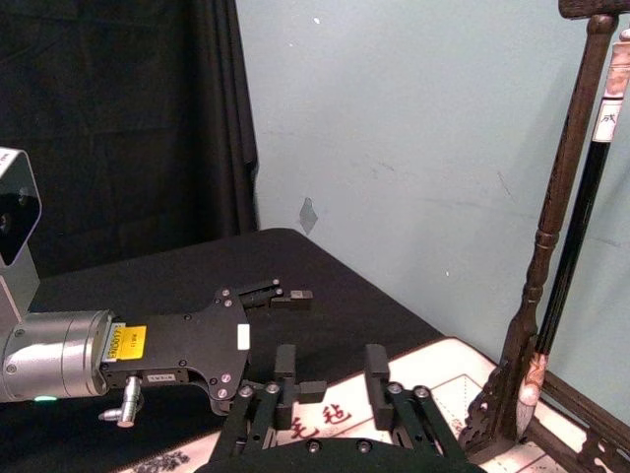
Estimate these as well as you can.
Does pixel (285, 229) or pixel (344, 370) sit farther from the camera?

Pixel (285, 229)

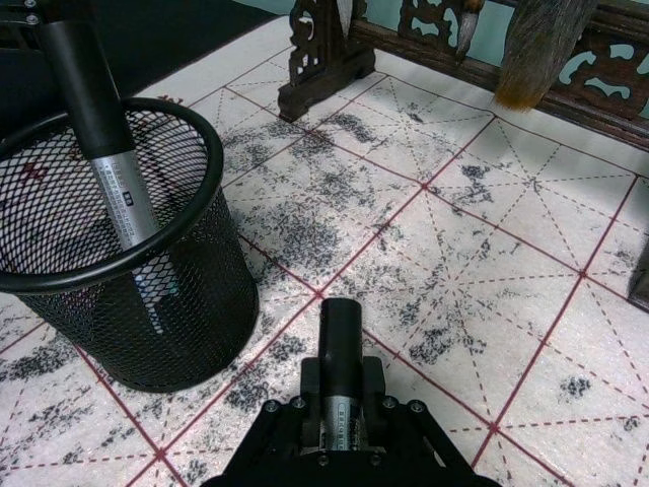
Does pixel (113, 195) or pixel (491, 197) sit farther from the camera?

Pixel (491, 197)

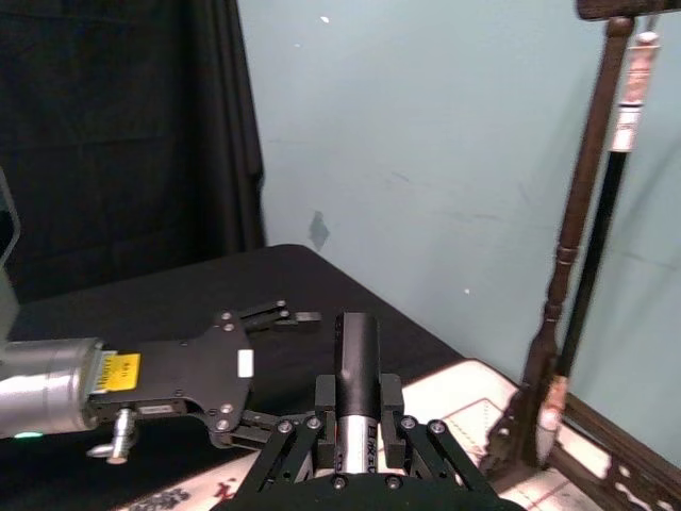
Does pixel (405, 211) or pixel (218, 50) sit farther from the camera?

Pixel (218, 50)

